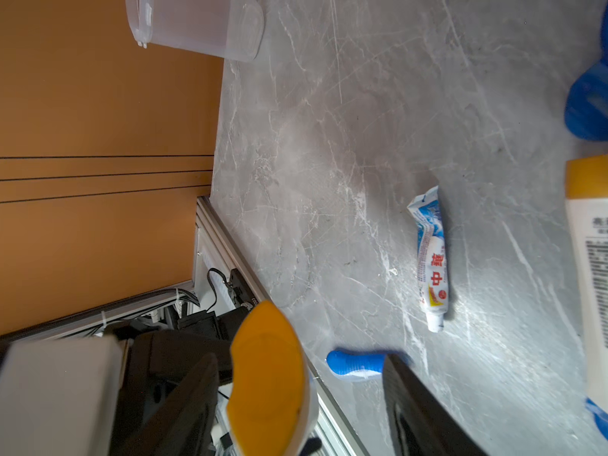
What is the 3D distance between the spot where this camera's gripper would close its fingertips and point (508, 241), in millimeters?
155

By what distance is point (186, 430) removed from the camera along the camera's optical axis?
0.239ft

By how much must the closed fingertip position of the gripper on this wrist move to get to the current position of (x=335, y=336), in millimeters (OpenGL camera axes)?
(39, -72, -213)

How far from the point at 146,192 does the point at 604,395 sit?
639 mm

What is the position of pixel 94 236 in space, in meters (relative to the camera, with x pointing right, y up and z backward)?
(-0.427, -0.017, -0.515)

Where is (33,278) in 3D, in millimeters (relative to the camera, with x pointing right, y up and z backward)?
(-526, -92, -488)

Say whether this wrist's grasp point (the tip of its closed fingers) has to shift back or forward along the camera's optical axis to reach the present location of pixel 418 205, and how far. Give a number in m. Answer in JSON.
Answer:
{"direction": "forward", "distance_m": 0.090}

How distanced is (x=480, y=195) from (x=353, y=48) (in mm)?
158

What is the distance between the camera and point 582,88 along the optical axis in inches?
5.03

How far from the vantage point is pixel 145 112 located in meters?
0.445

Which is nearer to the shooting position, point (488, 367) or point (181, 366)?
point (181, 366)

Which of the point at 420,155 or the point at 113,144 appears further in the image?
the point at 113,144

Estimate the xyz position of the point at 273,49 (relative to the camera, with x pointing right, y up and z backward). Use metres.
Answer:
(-0.038, 0.207, -0.312)

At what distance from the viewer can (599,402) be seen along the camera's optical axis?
13.3cm

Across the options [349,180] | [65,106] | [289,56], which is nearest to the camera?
[349,180]

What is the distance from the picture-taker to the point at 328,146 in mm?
269

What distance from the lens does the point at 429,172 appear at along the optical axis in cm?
19.6

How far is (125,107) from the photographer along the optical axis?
0.425 meters

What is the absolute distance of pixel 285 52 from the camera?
0.295 m

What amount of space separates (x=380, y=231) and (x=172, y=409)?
0.204m

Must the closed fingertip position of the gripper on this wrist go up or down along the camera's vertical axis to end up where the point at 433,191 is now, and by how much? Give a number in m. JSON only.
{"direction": "up", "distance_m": 0.074}

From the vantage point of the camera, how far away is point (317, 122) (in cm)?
27.5

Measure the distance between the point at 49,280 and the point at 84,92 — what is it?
0.364 metres

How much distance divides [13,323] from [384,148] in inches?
30.07

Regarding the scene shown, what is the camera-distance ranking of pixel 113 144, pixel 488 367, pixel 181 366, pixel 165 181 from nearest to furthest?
pixel 181 366
pixel 488 367
pixel 113 144
pixel 165 181

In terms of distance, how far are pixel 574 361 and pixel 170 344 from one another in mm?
230

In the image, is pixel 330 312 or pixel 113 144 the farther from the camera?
pixel 113 144
